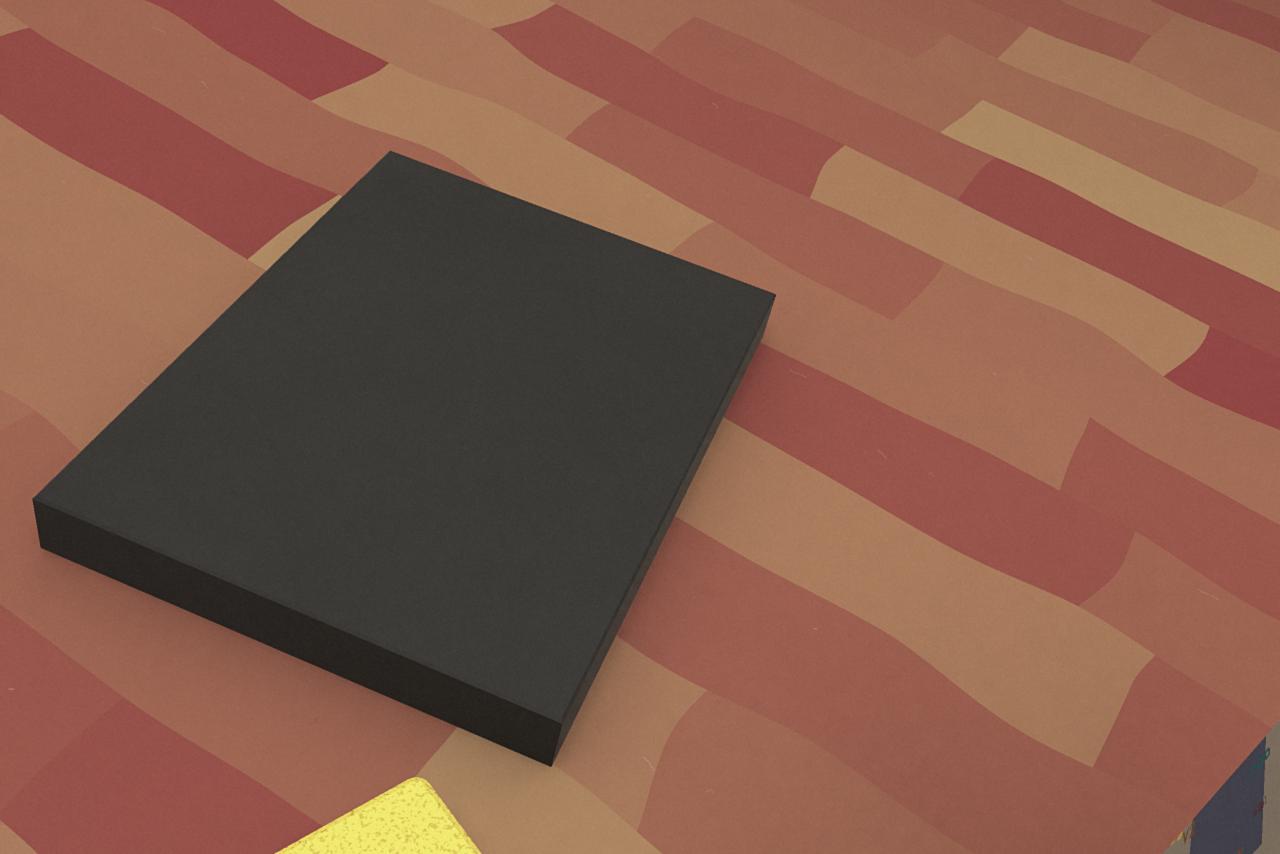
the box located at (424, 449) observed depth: 39.6cm
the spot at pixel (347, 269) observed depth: 44.7cm
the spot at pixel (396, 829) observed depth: 29.4cm
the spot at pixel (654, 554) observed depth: 40.6cm
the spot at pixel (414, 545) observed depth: 37.0cm
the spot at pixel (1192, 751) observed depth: 39.6cm
